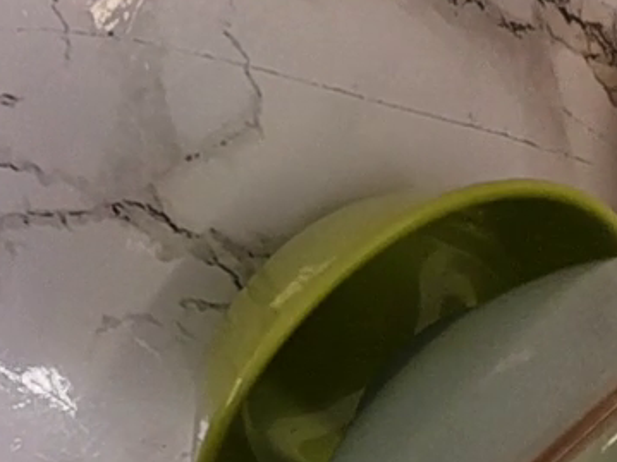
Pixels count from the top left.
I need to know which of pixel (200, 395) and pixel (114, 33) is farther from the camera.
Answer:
pixel (200, 395)
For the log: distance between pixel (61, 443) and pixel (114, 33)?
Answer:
9.5 cm
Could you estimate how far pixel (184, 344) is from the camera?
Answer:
13.4 cm
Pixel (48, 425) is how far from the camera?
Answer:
12.6 cm
